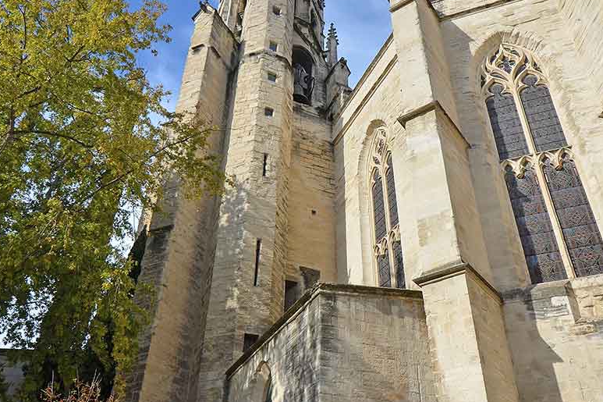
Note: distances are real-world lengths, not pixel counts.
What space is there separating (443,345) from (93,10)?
814 cm

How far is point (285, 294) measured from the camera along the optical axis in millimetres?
12064

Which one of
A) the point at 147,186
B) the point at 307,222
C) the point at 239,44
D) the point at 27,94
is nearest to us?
the point at 27,94

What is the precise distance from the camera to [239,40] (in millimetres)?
16723

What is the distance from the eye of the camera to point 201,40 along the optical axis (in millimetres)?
15265

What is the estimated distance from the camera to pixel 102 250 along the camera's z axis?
8478 millimetres

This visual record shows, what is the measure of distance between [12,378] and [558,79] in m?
15.9

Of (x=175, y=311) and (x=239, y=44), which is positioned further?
(x=239, y=44)

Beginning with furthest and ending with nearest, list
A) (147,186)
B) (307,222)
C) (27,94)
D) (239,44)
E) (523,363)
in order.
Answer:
(239,44) > (307,222) > (147,186) > (27,94) > (523,363)

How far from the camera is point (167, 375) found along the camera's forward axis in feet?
32.2

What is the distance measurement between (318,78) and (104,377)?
14.5m

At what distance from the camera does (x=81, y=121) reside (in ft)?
30.1

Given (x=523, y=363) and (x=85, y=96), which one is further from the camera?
(x=85, y=96)

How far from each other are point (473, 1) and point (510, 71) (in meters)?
2.16

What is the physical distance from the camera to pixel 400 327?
700 cm

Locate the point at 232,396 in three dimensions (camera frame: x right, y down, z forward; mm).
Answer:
(-1142, 3334, 9065)

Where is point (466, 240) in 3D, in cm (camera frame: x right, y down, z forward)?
(242, 58, 737)

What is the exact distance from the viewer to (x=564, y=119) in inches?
354

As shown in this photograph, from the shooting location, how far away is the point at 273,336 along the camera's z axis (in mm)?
8248

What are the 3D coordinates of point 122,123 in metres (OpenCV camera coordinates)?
(-3.23, -1.41, 9.69)

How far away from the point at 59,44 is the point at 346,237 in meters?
7.20

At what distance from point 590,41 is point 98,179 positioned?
9344mm
